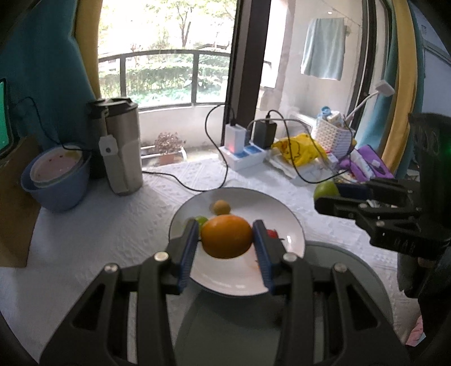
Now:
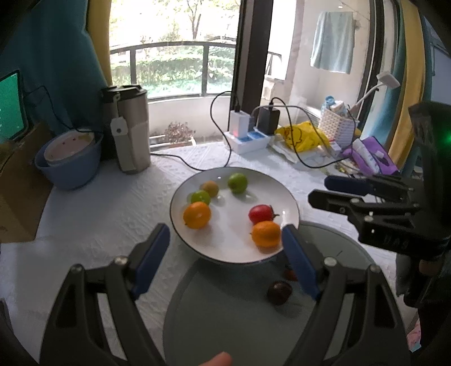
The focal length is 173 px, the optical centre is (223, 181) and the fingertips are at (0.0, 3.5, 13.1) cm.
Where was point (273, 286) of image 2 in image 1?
[280, 311]
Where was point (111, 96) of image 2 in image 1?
[99, 111]
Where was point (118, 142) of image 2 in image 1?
[108, 162]
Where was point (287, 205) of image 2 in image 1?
[290, 227]
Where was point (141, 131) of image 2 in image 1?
[132, 150]
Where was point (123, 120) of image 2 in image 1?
[112, 139]
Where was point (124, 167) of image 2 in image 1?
[116, 189]
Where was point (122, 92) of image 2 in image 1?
[111, 107]
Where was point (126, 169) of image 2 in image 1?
[118, 191]
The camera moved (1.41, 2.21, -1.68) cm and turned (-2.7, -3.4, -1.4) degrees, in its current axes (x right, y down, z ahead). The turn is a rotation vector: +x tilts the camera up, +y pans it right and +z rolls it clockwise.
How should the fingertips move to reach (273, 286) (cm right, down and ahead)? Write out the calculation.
In image 1: (280, 311)
Lens distortion: too large to triangulate
Depth by eye ≈ 15.4 cm
Right of the camera ≈ 5.2 cm
Down from the camera ≈ 11.2 cm
Offset = (right, down, depth) - fingertips = (5.2, 11.2, 15.4) - (0.0, 3.5, 13.1) = (5.2, 7.7, 2.3) cm
Between the fingers? no
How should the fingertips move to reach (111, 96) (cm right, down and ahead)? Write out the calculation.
In image 1: (99, 111)
Lens distortion: too large to triangulate
Depth by eye ≈ 20.6 cm
Right of the camera ≈ -17.7 cm
Down from the camera ≈ -13.5 cm
Offset = (right, down, depth) - fingertips = (-17.7, -13.5, 20.6) - (0.0, 3.5, 13.1) = (-17.7, -17.0, 7.5) cm
Between the fingers? no
